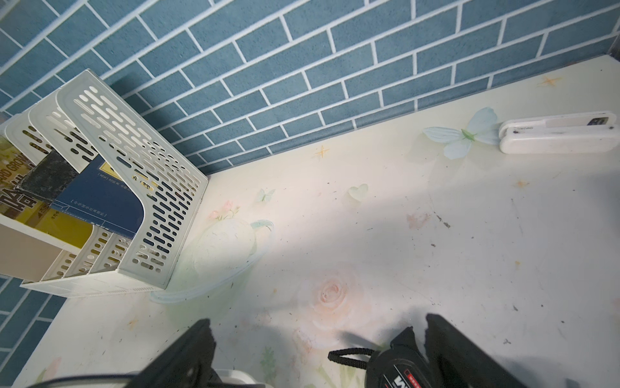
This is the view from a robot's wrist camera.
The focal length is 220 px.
(1) How far are the gripper fingertips from the black tape measure seen at column 399, row 369, in centimetres?
Solution: 15.2 cm
